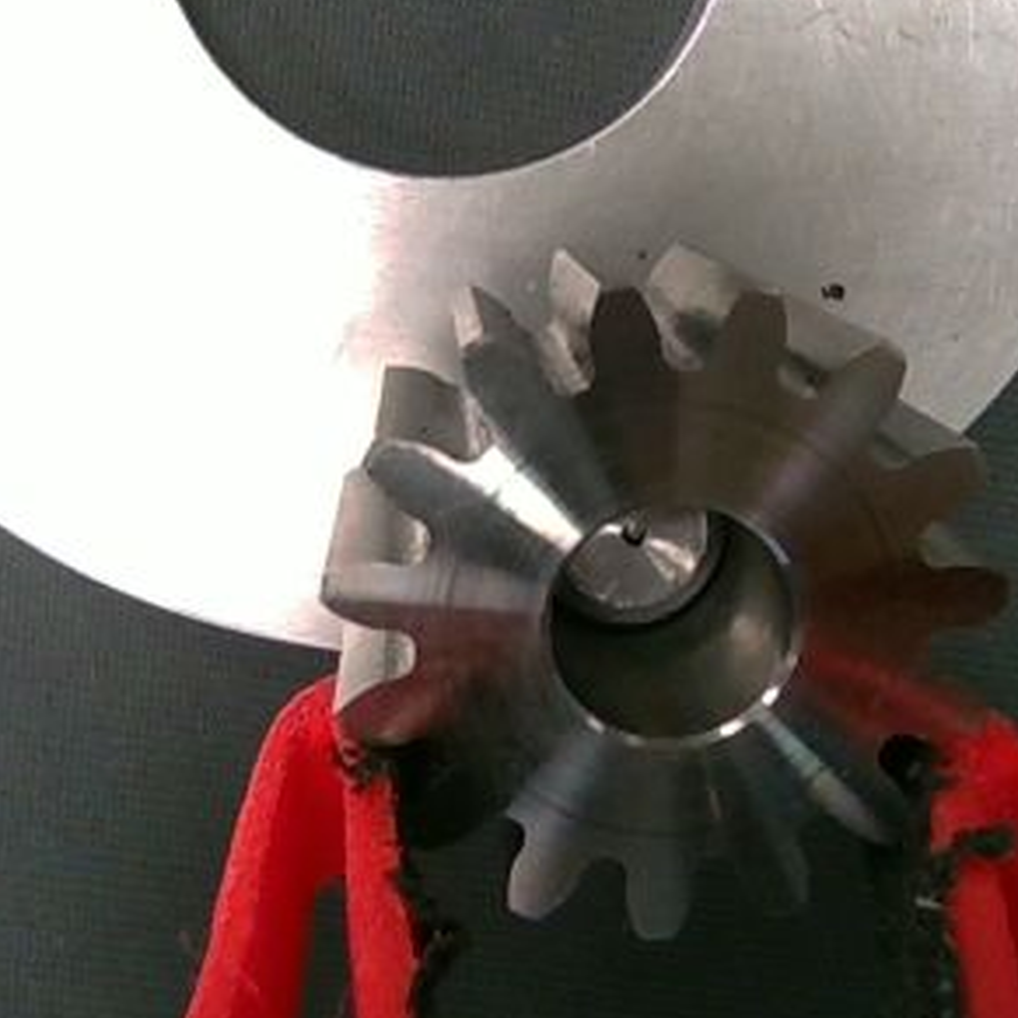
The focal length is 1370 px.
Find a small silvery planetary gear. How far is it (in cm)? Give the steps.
Position in the image: (634, 578)
Edges: (544, 913), (765, 290)
Size in pixels = sqrt((765 - 544)**2 + (913 - 290)**2) = 661 px
Physical size ~ 4.2 cm
Depth = focal length * physical size / size in pixels = 1370 * 4.2 / 661 = 8.7 cm
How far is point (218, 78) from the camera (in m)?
0.117
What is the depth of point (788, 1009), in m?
0.136
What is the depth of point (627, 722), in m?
0.084
